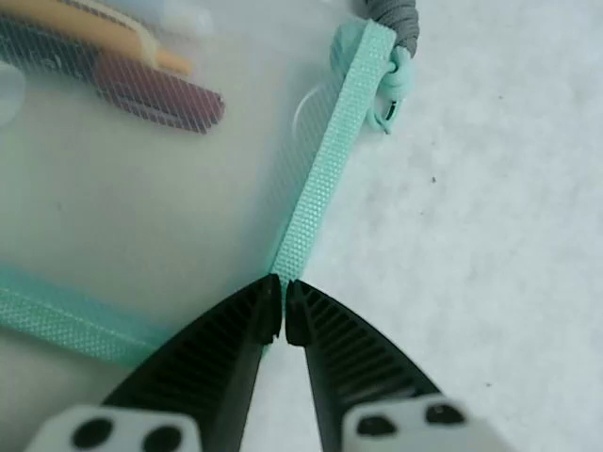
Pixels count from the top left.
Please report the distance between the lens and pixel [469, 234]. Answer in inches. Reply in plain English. About 6.8in from the camera.
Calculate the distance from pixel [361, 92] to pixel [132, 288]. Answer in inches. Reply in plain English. Straight line: 4.0in.
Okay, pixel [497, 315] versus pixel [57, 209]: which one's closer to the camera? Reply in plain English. Pixel [57, 209], I think.
